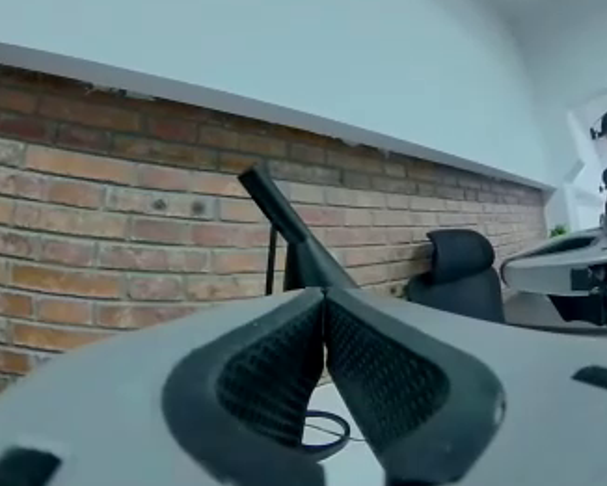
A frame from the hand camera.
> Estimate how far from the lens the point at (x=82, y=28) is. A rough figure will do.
0.3m
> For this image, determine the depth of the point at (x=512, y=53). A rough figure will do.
1.5m
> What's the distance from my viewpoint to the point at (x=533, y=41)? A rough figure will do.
1.7m
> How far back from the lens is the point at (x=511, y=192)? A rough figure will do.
1.5m
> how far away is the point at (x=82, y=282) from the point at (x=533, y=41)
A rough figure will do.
3.4m
